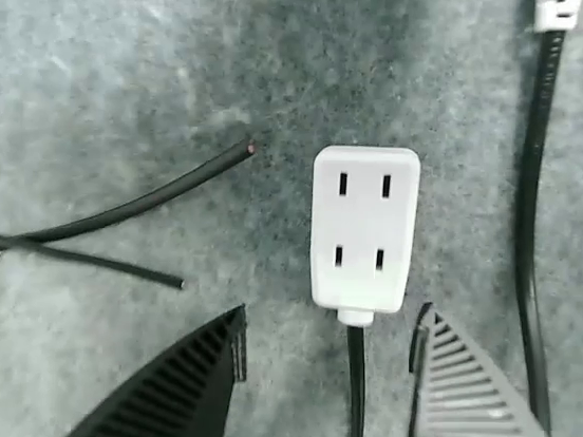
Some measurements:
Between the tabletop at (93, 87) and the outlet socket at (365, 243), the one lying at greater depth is the tabletop.
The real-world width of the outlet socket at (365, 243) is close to 3.0 cm.
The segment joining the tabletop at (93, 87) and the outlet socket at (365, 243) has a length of 10.9 cm.
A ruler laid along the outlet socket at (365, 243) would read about 4.8 cm.
